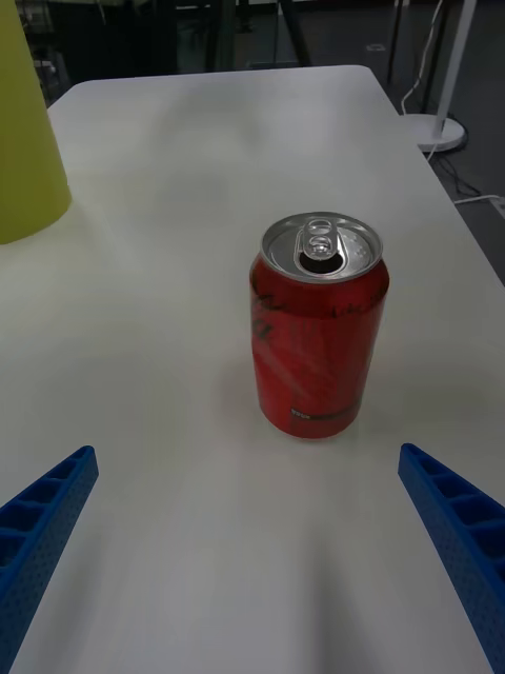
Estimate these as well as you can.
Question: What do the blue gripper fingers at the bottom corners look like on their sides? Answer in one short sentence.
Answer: They have a row of dark openings separated by ribs.

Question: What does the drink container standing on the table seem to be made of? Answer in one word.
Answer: Metal

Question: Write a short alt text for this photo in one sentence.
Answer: An opened red soda can stands on a white table between two blue gripper fingers.

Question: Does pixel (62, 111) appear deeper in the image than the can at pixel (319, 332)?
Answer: Yes.

